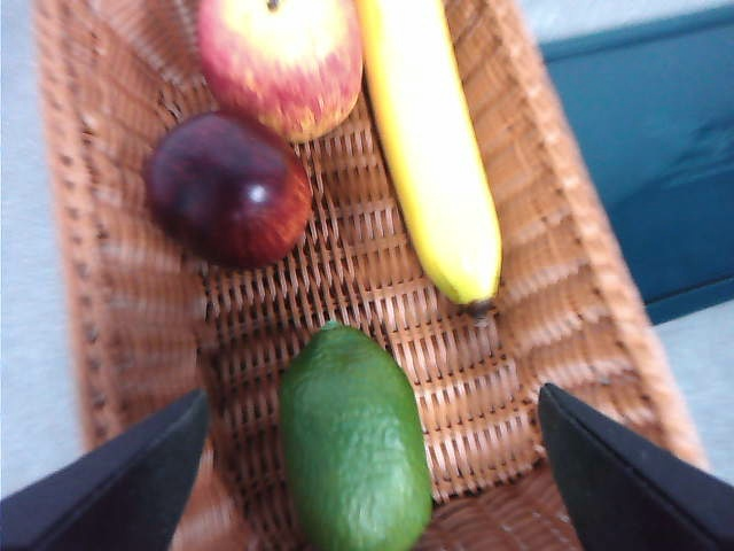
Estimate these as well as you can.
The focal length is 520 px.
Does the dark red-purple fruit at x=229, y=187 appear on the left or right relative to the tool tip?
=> Left.
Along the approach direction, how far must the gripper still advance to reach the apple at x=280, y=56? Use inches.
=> 4.5 in.
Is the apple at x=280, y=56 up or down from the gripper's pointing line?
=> Up.
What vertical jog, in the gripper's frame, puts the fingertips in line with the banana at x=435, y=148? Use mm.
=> Up by 44 mm.
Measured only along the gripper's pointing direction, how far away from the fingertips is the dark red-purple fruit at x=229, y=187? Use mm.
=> 84 mm.
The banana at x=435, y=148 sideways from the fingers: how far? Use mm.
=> Right by 24 mm.
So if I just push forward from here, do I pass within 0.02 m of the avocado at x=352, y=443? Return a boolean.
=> False
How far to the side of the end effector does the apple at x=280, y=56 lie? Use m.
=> Left by 0.038 m.
